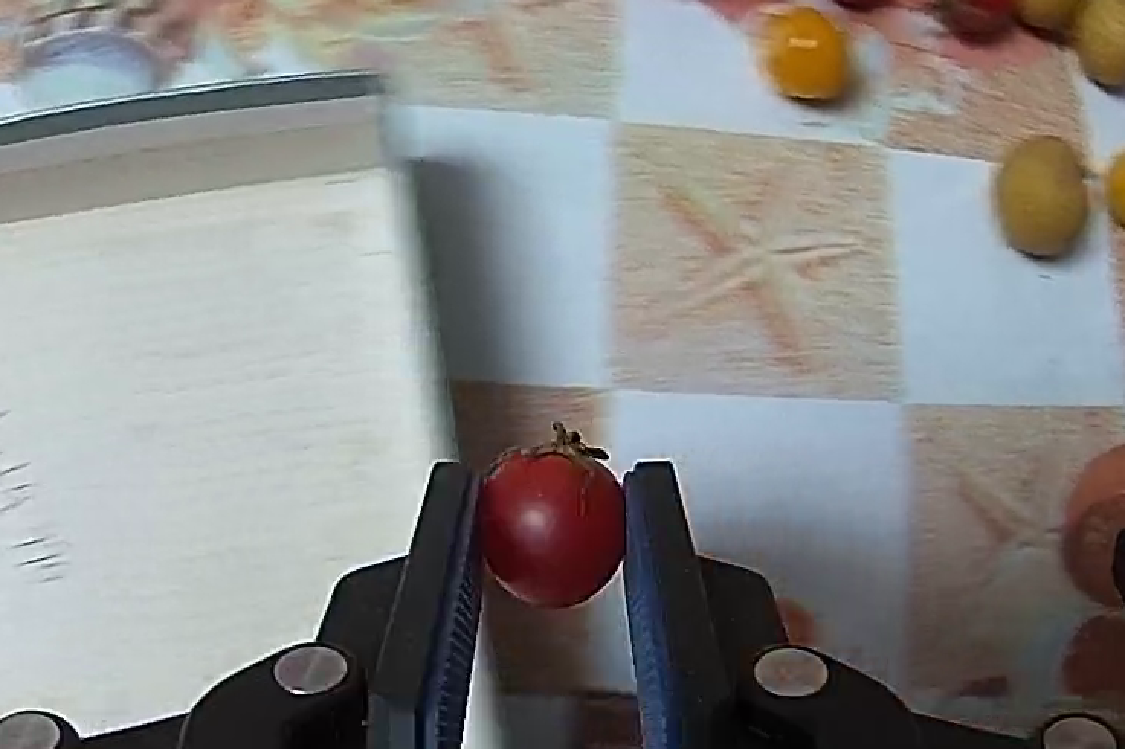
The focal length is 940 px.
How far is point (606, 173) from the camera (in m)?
0.215
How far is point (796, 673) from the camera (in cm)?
7.8
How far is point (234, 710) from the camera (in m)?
0.073
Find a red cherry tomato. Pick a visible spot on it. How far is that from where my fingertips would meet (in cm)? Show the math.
Where the fingertips would meet: pixel (552, 493), depth: about 13.1 cm
Red cherry tomato: pixel (548, 504), depth: about 11.4 cm
Forward = object depth - fingertip depth = 11.4 - 13.1 = -1.7 cm
Right of the fingertips: about 0.0 cm
Down from the fingertips: about -0.3 cm
Total distance = sqrt(forward^2 + right^2 + down^2) = sqrt((-1.7)^2 + 0.0^2 + (-0.3)^2) = 1.7 cm
